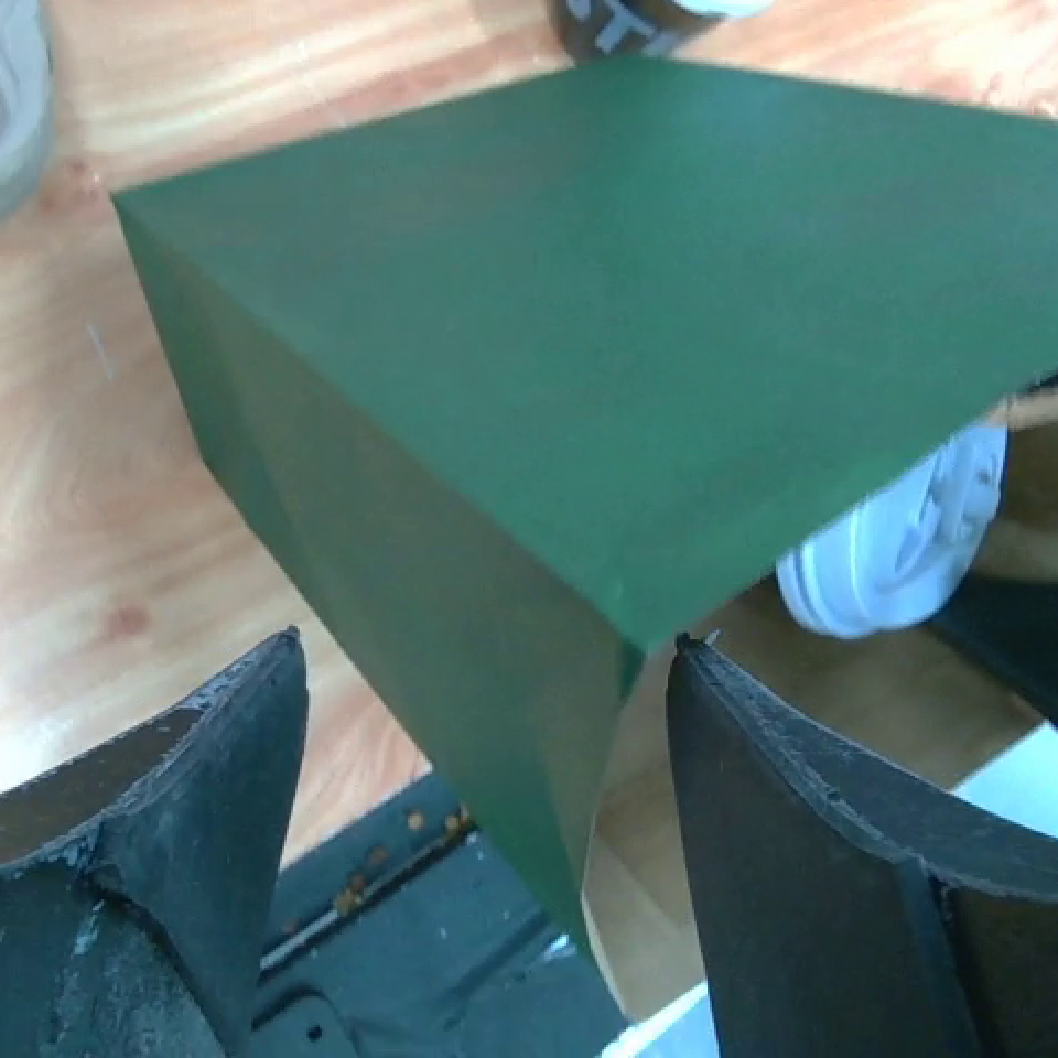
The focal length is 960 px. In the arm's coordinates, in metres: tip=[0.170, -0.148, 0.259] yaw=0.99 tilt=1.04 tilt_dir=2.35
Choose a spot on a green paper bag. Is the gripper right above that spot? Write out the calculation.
Green paper bag: at (591, 314)
Spot straight below the gripper: (486, 649)
Offset right in the image: about 0.025 m
Offset up in the image: about 0.062 m
Image right, in the arm's axes = (cos(yaw), sin(yaw)) = (cos(0.99), sin(0.99)) = (0.549, 0.836)
Image up, in the arm's axes = (-sin(yaw), cos(yaw)) = (-0.836, 0.549)
Move = offset right * image right + offset up * image up = 0.025 * (0.549, 0.836) + 0.062 * (-0.836, 0.549) = (-0.038, 0.055) m
New position = tip + move = (0.170, -0.148) + (-0.038, 0.055) = (0.132, -0.093) m
Length of the move = sqrt((-0.038)^2 + 0.055^2) = 0.067 m
Lined up (within 0.02 m)? 0.067 >= 0.02, so no
